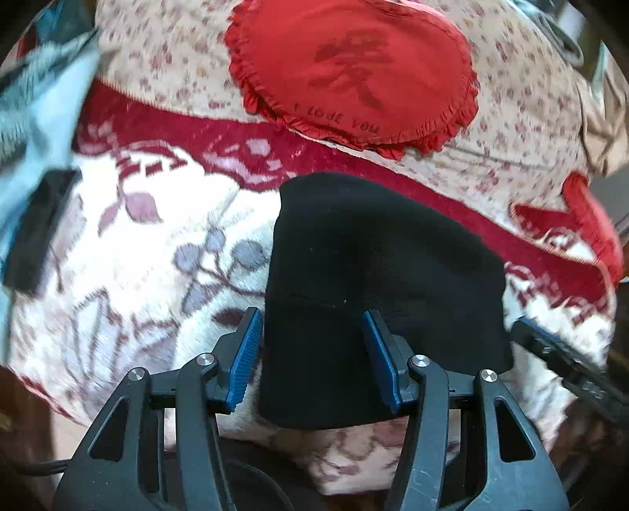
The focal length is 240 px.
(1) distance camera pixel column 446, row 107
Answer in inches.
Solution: 11.3
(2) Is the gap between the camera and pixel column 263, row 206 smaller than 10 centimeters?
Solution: nope
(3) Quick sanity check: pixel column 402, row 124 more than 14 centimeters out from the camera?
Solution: yep
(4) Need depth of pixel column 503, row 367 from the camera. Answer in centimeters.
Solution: 13.5
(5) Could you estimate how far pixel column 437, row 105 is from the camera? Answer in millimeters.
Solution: 284
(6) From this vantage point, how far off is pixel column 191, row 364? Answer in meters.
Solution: 0.070
